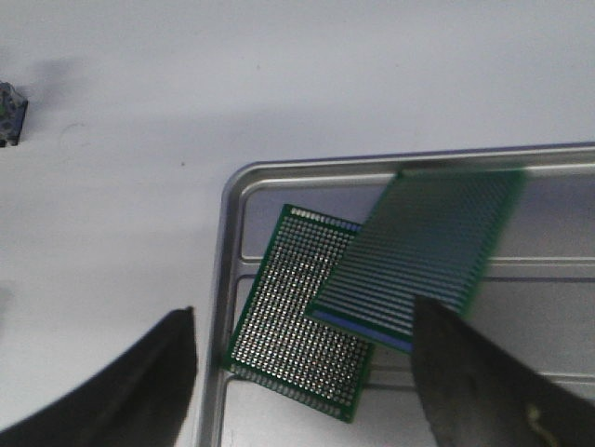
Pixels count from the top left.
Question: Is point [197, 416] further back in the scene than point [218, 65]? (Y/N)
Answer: N

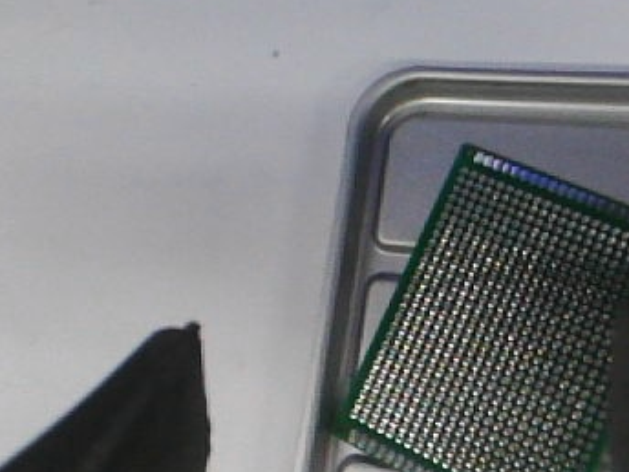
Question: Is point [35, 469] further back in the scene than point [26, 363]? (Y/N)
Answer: N

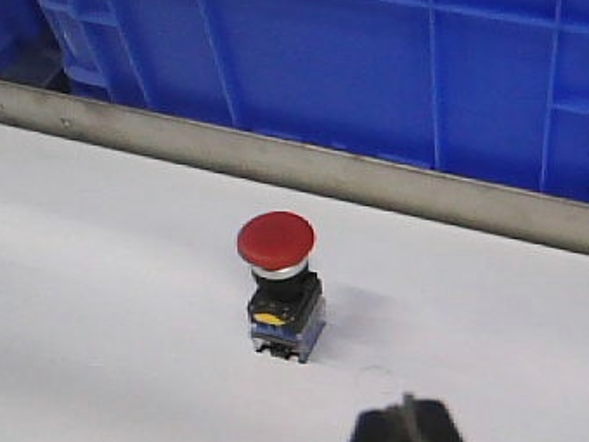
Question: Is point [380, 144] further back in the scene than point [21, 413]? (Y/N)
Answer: Y

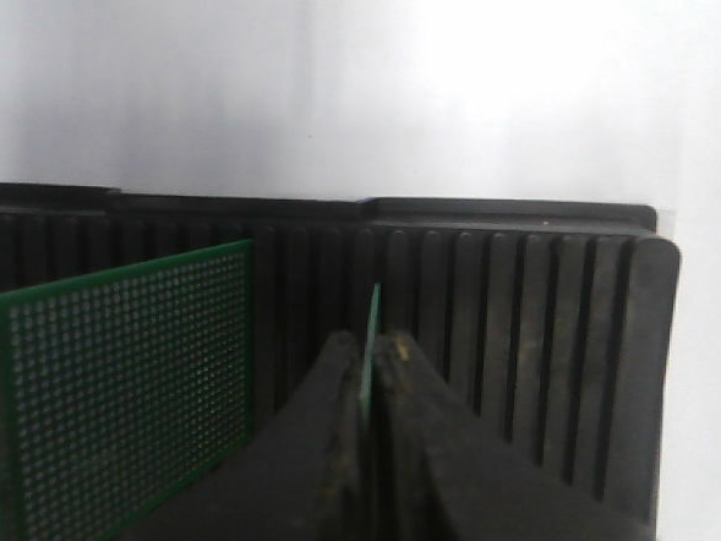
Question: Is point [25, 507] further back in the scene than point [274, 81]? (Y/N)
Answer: N

